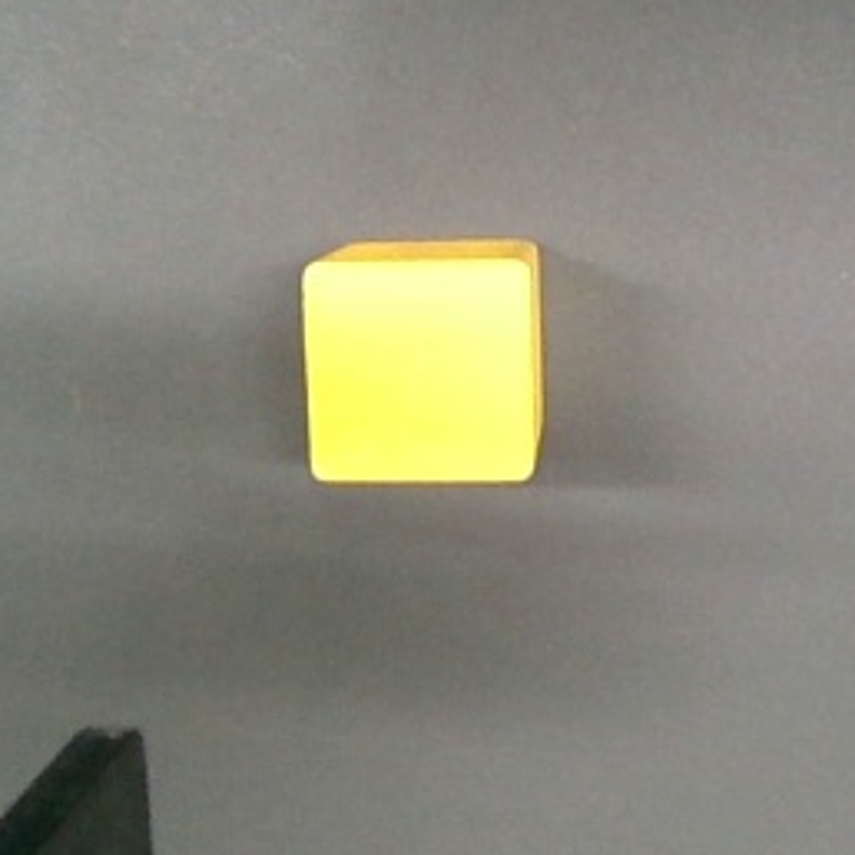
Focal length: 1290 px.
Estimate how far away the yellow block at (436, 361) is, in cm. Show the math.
Real size ≈ 5.1 cm
Edge pixels: (306, 361), (541, 361)
Size in pixels = 541 - 306 = 235 px
Depth = focal length * real size / size in pixels = 1290 * 5.1 / 235 = 28.0 cm
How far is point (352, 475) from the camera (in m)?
0.28
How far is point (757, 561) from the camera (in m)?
0.34
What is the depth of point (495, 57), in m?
0.32
